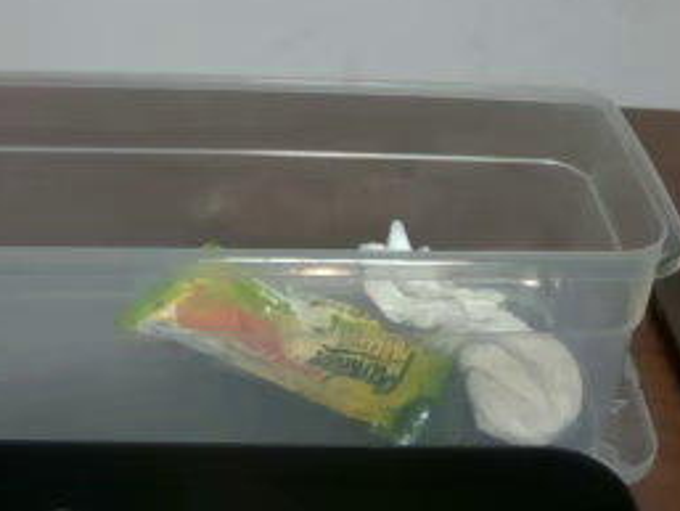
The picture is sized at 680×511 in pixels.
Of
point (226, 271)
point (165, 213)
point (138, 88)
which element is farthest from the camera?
point (165, 213)

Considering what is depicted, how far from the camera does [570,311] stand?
268 mm

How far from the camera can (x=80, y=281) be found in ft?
0.87

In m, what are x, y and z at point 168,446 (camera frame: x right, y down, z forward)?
(-0.052, 0.059, 0.276)

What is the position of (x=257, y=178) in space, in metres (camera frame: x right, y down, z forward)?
(-0.034, -0.034, 0.383)

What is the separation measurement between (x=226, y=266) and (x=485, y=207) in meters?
0.16

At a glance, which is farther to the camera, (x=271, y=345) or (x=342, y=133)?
(x=342, y=133)

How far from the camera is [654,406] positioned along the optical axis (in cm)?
33.6

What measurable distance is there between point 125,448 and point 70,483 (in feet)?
0.07

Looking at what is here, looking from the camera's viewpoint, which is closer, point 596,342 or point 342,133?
point 596,342

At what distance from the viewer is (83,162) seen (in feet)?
1.25

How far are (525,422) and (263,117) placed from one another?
0.17 m

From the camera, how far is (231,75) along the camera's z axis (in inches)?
24.23

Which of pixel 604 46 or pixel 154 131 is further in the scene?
pixel 604 46

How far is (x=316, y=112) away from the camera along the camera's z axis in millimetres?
367

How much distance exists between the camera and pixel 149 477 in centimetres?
28.0

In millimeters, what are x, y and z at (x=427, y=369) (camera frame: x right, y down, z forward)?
(29, 37, 282)

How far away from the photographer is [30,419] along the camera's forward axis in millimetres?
304

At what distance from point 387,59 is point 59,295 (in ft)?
1.23

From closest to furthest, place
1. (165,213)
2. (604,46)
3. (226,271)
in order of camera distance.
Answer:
(226,271) → (165,213) → (604,46)

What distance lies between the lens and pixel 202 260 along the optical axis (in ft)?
0.86

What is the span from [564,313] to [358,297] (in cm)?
6.6

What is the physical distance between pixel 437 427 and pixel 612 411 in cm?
6.7
